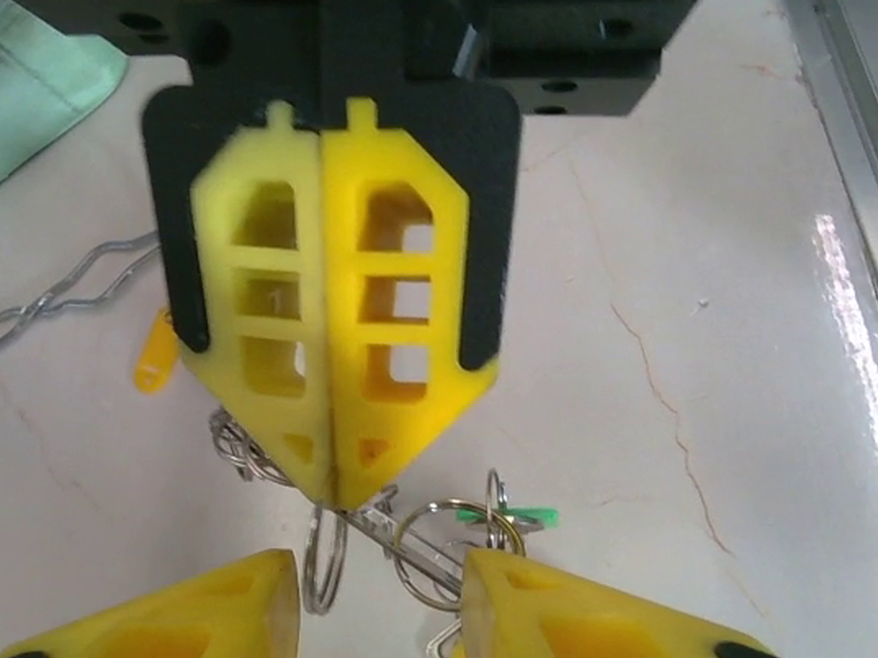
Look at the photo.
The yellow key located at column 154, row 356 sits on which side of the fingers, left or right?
Left, I think.
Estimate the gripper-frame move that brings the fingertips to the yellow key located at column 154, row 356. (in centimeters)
Move 11.3 centimeters left, 7.5 centimeters down and 22.3 centimeters forward.
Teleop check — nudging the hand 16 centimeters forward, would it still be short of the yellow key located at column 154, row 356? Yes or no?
Yes.
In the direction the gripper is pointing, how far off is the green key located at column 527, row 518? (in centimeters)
I'd say 11.5 centimeters.
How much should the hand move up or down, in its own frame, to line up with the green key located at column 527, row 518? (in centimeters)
The up/down offset of the green key located at column 527, row 518 from the tool axis, in the tool frame, is 8.7 centimeters down.
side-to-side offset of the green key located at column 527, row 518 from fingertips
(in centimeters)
Approximately 5.5 centimeters right.
